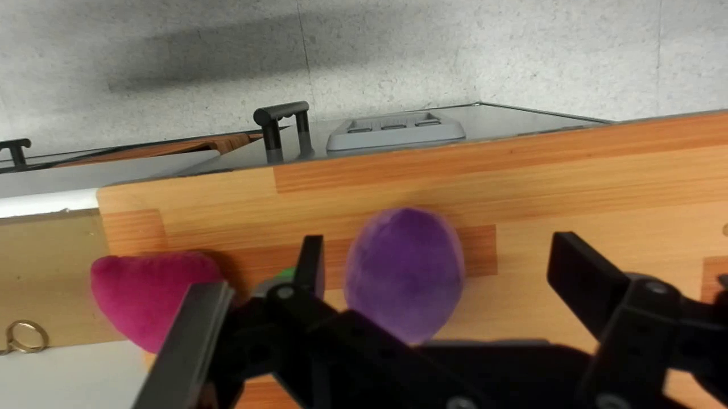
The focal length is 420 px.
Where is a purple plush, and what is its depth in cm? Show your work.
Location: (405, 262)
Edge pixels: (357, 238), (458, 301)
Size in the image = √((458 - 357)² + (301 - 238)²) = 119 px
Physical size ≈ 6.2 cm
Depth = focal length × physical size / size in the image = 420 × 6.2 / 119 = 21.9 cm
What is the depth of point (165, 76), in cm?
78.3
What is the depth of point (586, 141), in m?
0.22
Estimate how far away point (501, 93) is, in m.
0.78
